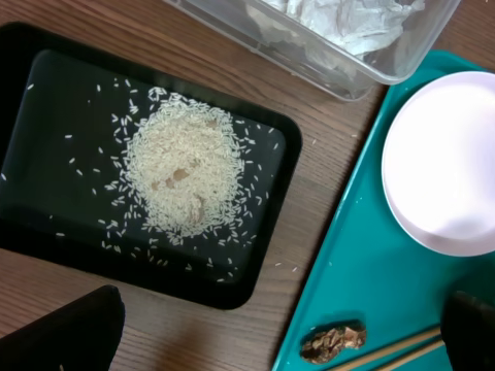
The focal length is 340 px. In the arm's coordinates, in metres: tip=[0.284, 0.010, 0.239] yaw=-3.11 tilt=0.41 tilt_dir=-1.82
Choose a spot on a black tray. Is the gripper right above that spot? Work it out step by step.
Black tray: pixel (21, 209)
Going straight down, the gripper lands at: (255, 203)
Error right in the picture ~ -0.222 m
Error up in the picture ~ -0.005 m
Picture right, in the arm's axes = (cos(yaw), sin(yaw)) = (cos(-3.11), sin(-3.11)) = (-1.000, -0.032)
Picture up, in the arm's axes = (-sin(yaw), cos(yaw)) = (0.032, -1.000)
Move = error right * picture right + error up * picture up = -0.222 * (-1.000, -0.032) + (-0.005) * (0.032, -1.000) = (0.222, 0.012) m
Target = tip + move = (0.284, 0.010) + (0.222, 0.012) = (0.506, 0.022) m
Distance to move = sqrt(0.222**2 + 0.012**2) = 0.222 m
Lined up (within 0.02 m)? 0.222 >= 0.02, so no
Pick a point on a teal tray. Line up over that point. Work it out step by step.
Teal tray: pixel (381, 282)
Going straight down, the gripper lands at: (255, 203)
Error right in the picture ~ 0.134 m
Error up in the picture ~ -0.086 m
Picture right, in the arm's axes = (cos(yaw), sin(yaw)) = (cos(-3.11), sin(-3.11)) = (-1.000, -0.032)
Picture up, in the arm's axes = (-sin(yaw), cos(yaw)) = (0.032, -1.000)
Move = error right * picture right + error up * picture up = 0.134 * (-1.000, -0.032) + (-0.086) * (0.032, -1.000) = (-0.137, 0.082) m
Target = tip + move = (0.284, 0.010) + (-0.137, 0.082) = (0.147, 0.092) m
Distance to move = sqrt((-0.137)**2 + 0.082**2) = 0.160 m
Lined up before the move (within 0.02 m)? 0.160 >= 0.02, so no
